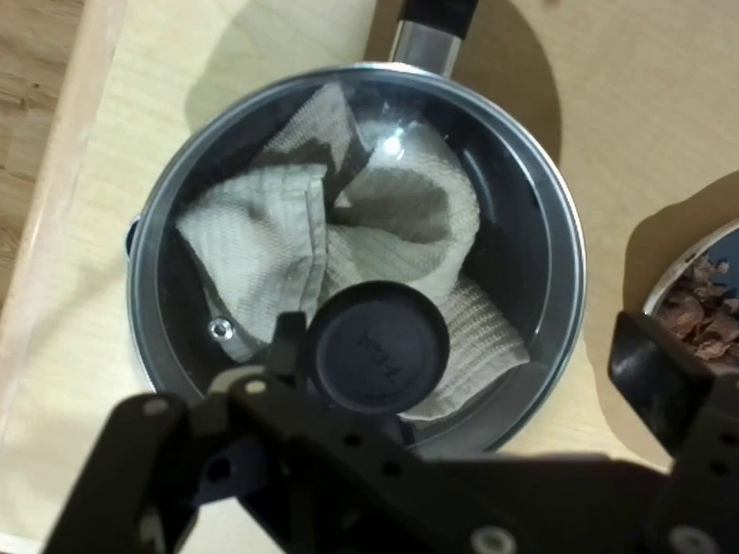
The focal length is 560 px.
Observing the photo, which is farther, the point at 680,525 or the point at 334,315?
the point at 334,315

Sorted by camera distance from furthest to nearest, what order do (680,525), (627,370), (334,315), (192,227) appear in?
(192,227) → (334,315) → (627,370) → (680,525)

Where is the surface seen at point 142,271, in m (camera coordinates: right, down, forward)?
(-0.102, -0.002, 0.252)

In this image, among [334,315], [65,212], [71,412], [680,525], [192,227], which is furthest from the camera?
[71,412]

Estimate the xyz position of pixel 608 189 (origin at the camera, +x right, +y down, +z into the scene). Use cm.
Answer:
(14.8, -5.4, 35.4)

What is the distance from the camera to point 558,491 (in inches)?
3.54

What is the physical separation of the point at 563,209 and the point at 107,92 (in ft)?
0.810

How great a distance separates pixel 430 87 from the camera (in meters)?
0.244

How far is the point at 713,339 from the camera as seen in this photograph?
1.190 ft

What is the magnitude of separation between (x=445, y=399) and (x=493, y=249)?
8.6 centimetres

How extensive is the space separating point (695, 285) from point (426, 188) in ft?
0.711

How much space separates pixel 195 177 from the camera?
0.944 ft

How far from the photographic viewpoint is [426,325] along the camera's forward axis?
0.208 metres

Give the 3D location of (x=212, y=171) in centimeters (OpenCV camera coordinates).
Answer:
(-8.5, -5.6, 30.2)

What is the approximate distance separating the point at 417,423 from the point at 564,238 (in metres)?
0.131

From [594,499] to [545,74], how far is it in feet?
0.962

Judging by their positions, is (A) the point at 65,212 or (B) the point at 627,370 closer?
(B) the point at 627,370

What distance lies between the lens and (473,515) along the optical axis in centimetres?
7.3

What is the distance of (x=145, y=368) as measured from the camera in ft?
0.845

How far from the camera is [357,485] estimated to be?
0.082 m

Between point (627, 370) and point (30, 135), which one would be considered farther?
point (30, 135)

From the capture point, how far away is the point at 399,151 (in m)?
0.252

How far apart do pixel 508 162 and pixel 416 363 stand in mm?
112
